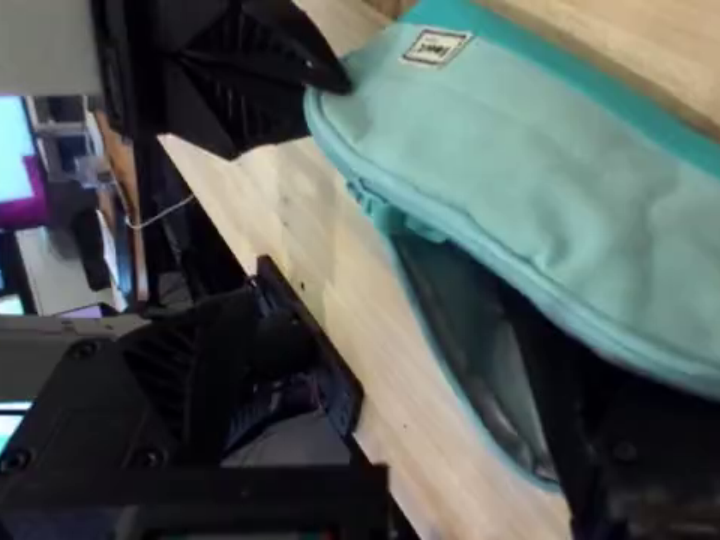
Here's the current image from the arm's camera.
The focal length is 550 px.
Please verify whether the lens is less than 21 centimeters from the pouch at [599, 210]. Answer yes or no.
Yes.

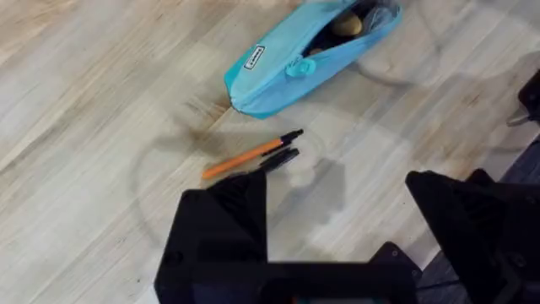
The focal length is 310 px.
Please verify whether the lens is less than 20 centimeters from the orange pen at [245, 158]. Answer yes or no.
No.

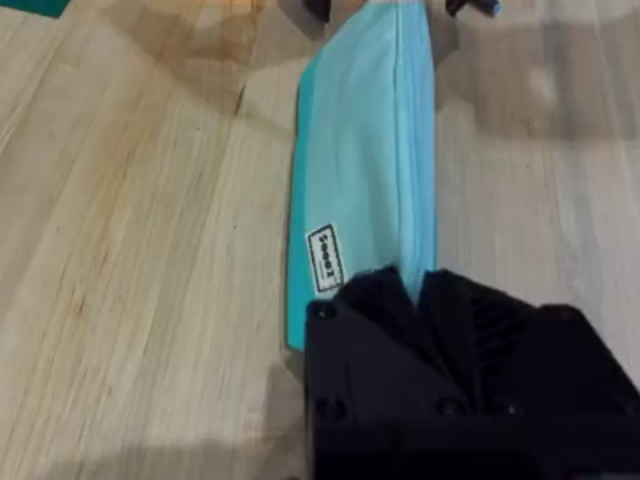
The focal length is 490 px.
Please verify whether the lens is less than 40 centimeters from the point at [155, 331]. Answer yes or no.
Yes.

